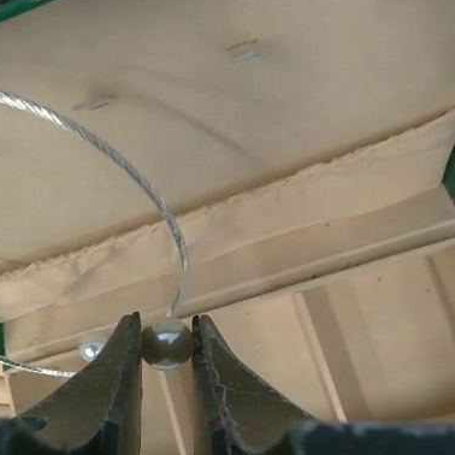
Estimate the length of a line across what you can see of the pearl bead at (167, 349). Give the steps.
Physical size ≈ 1.2 cm
Edges: (167, 318), (167, 370)
Size in the image = 370 - 318 = 52 px
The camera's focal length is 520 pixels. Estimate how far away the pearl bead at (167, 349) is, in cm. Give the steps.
Depth = focal length · physical size / size in the image = 520 · 1.2 / 52 = 12.0 cm
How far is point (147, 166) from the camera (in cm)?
17.1
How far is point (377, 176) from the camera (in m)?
0.203
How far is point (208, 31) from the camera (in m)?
0.126
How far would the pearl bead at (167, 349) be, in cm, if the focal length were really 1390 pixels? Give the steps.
Depth = focal length · physical size / size in the image = 1390 · 1.2 / 52 = 32.1 cm
